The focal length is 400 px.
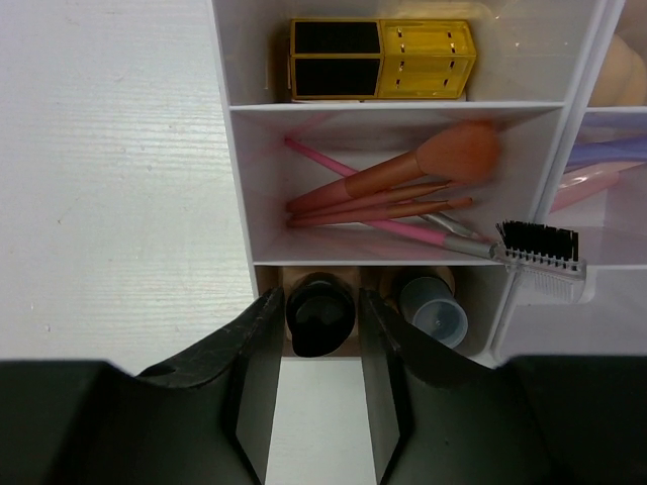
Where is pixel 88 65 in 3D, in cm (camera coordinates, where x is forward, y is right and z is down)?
(21.4, -12.6, -9.6)

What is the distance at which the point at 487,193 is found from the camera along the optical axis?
0.146m

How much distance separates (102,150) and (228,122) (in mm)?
150

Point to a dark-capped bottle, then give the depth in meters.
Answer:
(321, 315), 0.131 meters

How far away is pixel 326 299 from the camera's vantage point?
13.1 cm

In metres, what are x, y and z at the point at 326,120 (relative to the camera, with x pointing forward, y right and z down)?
(0.135, 0.002, -0.041)

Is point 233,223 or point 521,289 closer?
point 521,289

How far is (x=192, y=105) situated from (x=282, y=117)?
115mm

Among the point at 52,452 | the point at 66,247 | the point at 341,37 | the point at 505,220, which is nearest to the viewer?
the point at 52,452

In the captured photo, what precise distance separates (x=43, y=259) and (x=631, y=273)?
32.5 cm

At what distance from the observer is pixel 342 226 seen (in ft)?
0.665

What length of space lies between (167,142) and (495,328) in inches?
7.47

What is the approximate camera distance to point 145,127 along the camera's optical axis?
220 mm

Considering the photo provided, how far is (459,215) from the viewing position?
16.0 cm

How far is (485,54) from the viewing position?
0.157m

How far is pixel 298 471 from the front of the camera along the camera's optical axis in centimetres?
25.9

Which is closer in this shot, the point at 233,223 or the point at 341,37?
the point at 341,37

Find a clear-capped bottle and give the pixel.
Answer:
(433, 309)

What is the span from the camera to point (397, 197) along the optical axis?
0.169 metres
